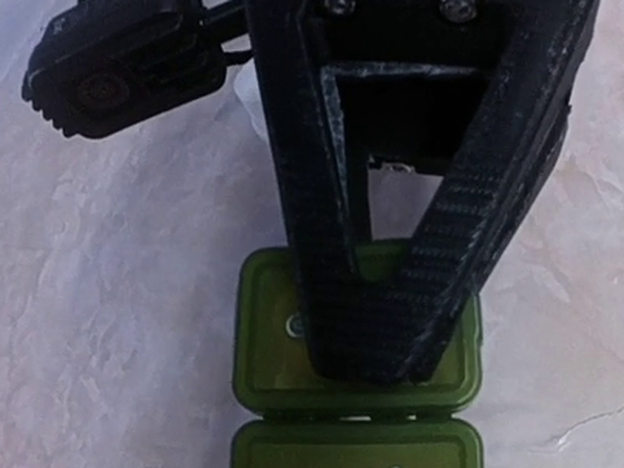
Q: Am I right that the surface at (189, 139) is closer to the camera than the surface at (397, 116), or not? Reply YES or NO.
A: NO
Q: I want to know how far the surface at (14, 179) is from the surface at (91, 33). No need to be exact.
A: 29 cm
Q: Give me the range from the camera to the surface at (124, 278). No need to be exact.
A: 27 cm
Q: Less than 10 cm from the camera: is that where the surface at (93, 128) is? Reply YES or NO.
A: NO
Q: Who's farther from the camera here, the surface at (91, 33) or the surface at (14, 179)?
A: The surface at (14, 179)
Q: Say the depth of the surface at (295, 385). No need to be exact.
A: 8 cm
